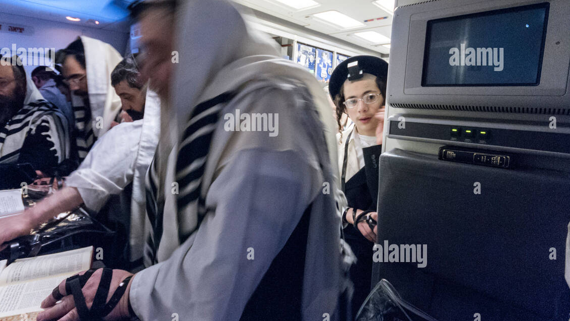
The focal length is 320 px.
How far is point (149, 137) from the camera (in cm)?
118.9
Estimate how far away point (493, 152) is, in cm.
80.7
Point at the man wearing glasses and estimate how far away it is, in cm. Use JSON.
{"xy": [89, 91], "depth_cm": 142.3}
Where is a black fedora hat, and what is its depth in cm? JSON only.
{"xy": [356, 71], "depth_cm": 146.5}
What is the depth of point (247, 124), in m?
0.682
